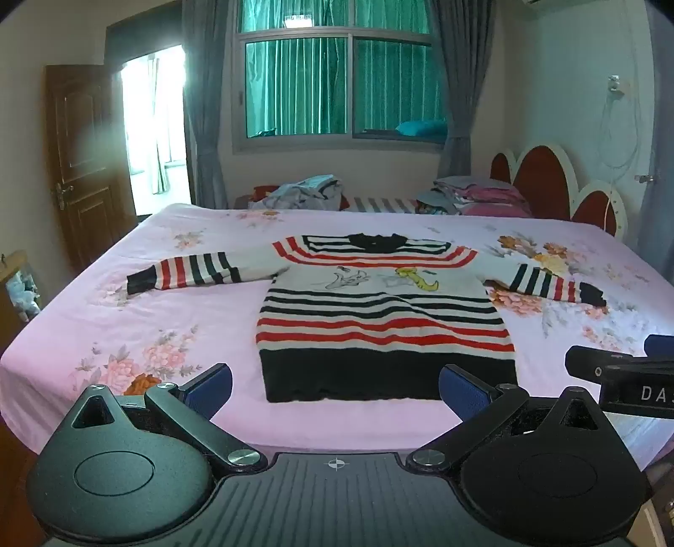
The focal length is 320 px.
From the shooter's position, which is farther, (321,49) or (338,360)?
(321,49)

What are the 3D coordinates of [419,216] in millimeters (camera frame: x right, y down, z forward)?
(281, -252, 1023)

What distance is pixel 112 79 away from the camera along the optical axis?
169.1cm

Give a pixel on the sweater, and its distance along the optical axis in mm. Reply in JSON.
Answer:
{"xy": [379, 320], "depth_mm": 518}

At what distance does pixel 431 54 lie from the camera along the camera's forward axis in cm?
194.2

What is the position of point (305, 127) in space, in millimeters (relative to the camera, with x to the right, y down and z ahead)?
(-248, -1293, 2246)

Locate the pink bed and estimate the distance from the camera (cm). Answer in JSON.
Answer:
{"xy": [105, 337], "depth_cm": 44.1}

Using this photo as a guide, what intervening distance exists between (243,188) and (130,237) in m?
1.590

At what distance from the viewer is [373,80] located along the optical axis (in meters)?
2.069

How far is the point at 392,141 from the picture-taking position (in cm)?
215.2

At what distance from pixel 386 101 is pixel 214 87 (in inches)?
52.73

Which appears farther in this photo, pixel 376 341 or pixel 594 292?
pixel 594 292

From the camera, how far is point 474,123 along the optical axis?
2024 millimetres

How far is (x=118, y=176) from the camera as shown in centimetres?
212.2

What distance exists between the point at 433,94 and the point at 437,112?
0.163 metres

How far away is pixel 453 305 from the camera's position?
556 mm

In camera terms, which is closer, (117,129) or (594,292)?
(594,292)

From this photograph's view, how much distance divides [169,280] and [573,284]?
0.953m

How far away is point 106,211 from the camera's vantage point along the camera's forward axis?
2046 millimetres
